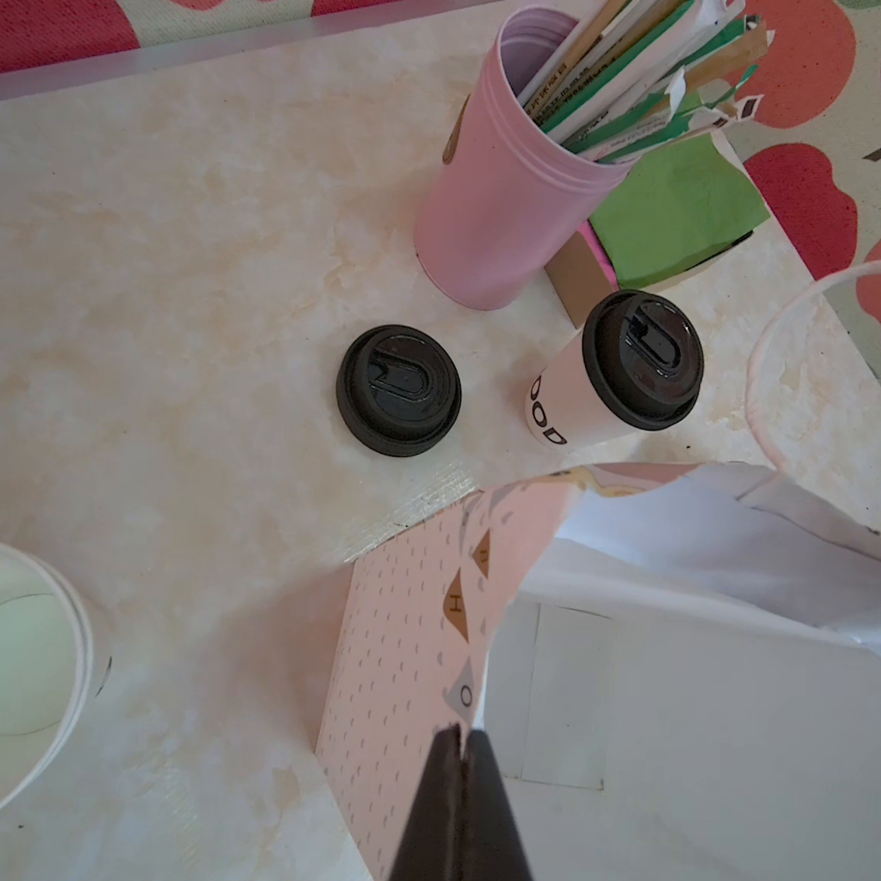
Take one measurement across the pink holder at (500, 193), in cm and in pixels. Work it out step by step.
Physical span ≈ 10.1 cm
Edge pixels: (455, 133), (604, 198)
Span in the image = √((604 - 455)² + (198 - 133)²) = 163 px
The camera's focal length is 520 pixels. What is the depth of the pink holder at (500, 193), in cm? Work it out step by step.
Depth = focal length × physical span / span in the image = 520 × 10.1 / 163 = 32.2 cm
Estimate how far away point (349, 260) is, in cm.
39.9
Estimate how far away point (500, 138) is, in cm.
29.8
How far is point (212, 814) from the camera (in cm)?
28.5
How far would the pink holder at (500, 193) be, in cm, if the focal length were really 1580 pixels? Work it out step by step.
Depth = focal length × physical span / span in the image = 1580 × 10.1 / 163 = 97.9 cm
